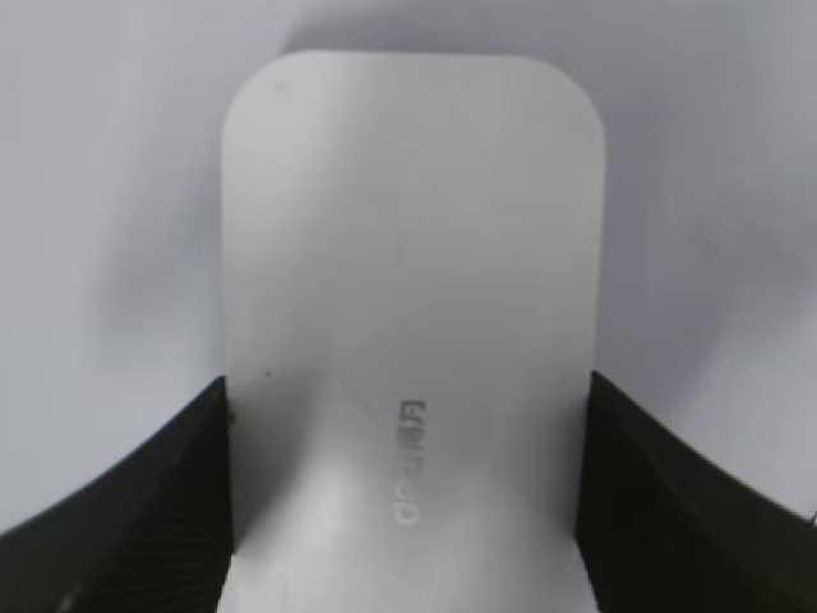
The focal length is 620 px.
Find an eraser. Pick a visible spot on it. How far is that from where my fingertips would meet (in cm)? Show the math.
Where the fingertips would meet: at (405, 414), depth ≈ 12.1 cm
Eraser: at (411, 332), depth ≈ 10.2 cm
Ahead = object depth - fingertip depth = 10.2 - 12.1 = -1.9 cm
Right of the fingertips ≈ 0.1 cm
Down from the fingertips ≈ -1.7 cm
Distance = √(ahead² + right² + down²) = √((-1.9)² + 0.1² + (-1.7)²) = 2.6 cm
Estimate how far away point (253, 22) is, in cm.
12.2
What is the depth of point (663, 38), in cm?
12.7
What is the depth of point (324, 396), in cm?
10.3
